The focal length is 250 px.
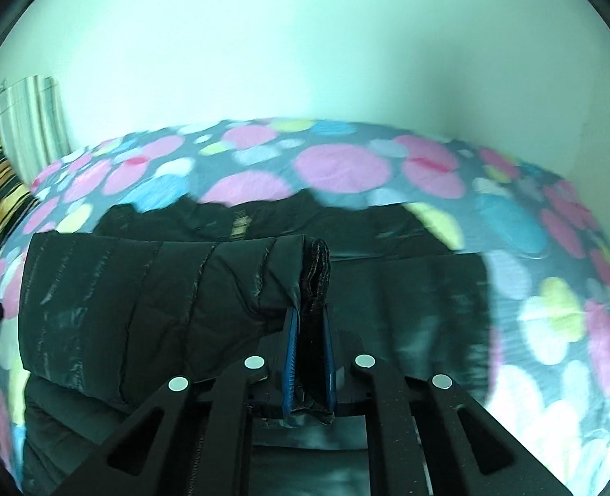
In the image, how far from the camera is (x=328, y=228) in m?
0.247

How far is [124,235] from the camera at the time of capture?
237mm

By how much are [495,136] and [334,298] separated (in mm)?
681

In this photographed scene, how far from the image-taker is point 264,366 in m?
0.069

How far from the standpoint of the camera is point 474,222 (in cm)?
30.1

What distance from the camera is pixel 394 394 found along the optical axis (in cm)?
5.5

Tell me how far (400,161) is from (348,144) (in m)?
0.105

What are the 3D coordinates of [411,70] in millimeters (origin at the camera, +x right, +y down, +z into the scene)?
(243, -416, 432)

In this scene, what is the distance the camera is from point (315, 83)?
0.496 m

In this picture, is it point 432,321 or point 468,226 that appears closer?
point 432,321

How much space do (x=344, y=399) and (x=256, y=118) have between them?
632 millimetres

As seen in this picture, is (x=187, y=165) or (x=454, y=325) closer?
(x=454, y=325)

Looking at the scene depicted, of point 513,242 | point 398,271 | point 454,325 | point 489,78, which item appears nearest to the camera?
point 454,325

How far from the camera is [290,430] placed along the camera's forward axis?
0.124m

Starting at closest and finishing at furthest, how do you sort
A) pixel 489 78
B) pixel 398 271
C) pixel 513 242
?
pixel 398 271, pixel 513 242, pixel 489 78

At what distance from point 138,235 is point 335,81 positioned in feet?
1.697

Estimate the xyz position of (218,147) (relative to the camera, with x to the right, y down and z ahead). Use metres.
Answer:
(-0.172, -0.198, 0.444)

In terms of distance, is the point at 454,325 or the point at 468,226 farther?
the point at 468,226

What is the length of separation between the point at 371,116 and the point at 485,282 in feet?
1.641

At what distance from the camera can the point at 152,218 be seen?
25.7 cm

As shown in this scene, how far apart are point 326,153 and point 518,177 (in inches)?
18.43

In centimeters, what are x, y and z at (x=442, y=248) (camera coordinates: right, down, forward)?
(14.1, 0.0, 22.9)

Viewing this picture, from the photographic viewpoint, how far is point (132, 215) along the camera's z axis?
0.839 ft
